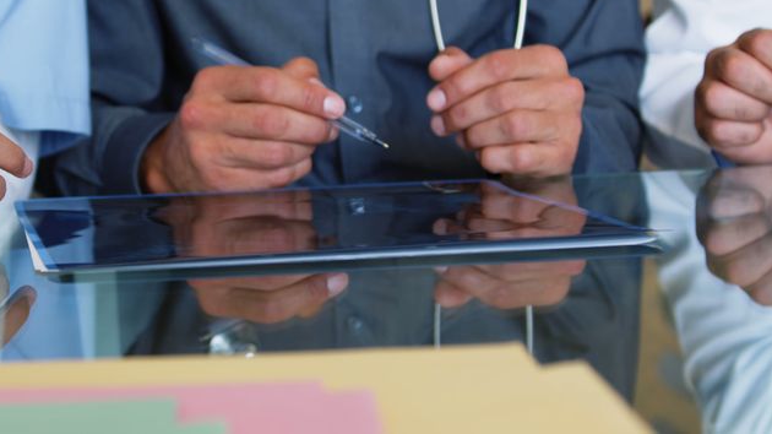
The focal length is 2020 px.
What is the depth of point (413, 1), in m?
1.120
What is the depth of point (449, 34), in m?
1.123
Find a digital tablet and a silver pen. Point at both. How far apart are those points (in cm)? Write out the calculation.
Digital tablet: at (314, 228), depth ~ 79.1 cm
Silver pen: at (239, 61), depth ~ 102.4 cm
Difference in the image plane ~ 7.3 cm
Depth difference = 102.4 - 79.1 = 23.3 cm
Distance = sqrt(difference in the image plane**2 + depth difference**2) = sqrt(7.3**2 + 23.3**2) = 24.4 cm
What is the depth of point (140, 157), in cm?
105.1
